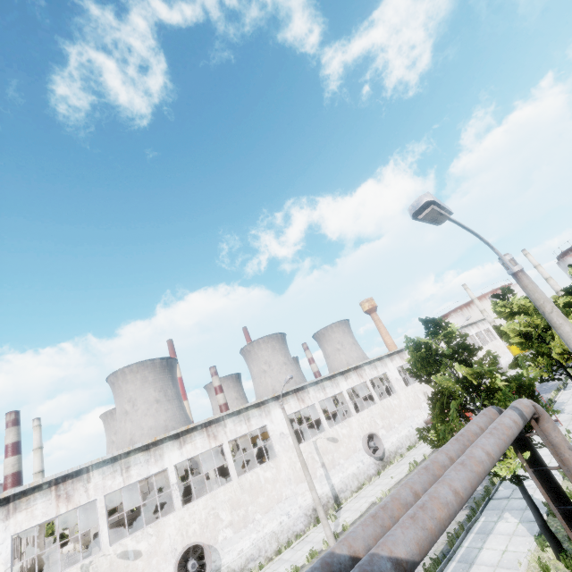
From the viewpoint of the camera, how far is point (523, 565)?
406 inches

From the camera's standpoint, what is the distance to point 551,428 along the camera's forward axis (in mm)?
9391

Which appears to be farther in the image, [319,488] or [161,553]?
[319,488]

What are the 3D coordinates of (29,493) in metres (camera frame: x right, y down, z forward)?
(-14.23, 11.55, 15.89)

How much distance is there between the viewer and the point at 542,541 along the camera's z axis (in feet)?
36.0

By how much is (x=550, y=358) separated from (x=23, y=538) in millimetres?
42785

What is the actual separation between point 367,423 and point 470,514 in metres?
15.6

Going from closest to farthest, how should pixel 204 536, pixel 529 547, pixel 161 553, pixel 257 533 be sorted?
1. pixel 529 547
2. pixel 161 553
3. pixel 204 536
4. pixel 257 533

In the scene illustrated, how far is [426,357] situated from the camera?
13148mm

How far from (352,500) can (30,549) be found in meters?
28.3

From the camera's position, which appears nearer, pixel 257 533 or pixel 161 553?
pixel 161 553

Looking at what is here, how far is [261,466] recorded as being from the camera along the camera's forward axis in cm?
2256

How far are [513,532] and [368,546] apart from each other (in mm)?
12118

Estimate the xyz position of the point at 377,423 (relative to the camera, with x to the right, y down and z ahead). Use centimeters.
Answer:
(977, 1464, 3052)

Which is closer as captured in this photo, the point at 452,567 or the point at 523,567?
the point at 523,567

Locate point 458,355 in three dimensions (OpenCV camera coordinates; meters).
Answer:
(7.81, 3.13, 12.92)

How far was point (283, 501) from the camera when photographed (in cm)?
2195

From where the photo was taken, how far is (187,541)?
59.2ft

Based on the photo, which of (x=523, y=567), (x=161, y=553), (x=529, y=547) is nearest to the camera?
(x=523, y=567)

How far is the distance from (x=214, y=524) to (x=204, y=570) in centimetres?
222

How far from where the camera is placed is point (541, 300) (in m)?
5.76

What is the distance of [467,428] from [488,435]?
1468 millimetres

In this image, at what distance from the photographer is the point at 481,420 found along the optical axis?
9.45 m
